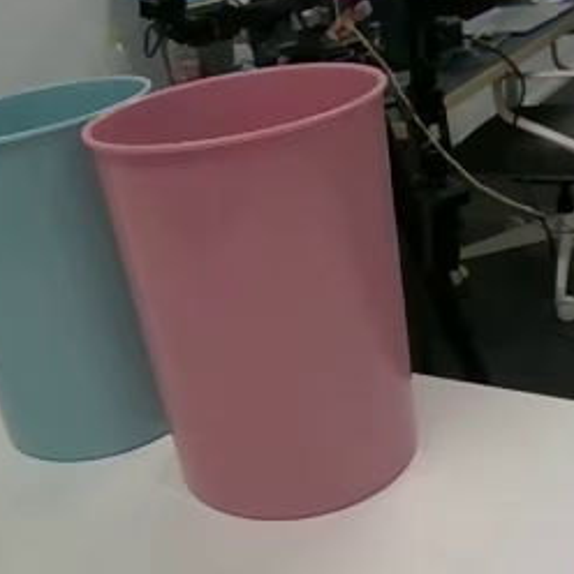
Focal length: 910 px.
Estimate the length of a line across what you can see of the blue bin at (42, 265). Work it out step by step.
Physical span ≈ 26.1 cm
Opposite edges: (25, 94), (45, 459)
Span in pixels = √((45 − 25)² + (459 − 94)²) = 366 px
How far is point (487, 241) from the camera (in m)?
2.758
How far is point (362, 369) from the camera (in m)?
0.483
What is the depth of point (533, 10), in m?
2.499
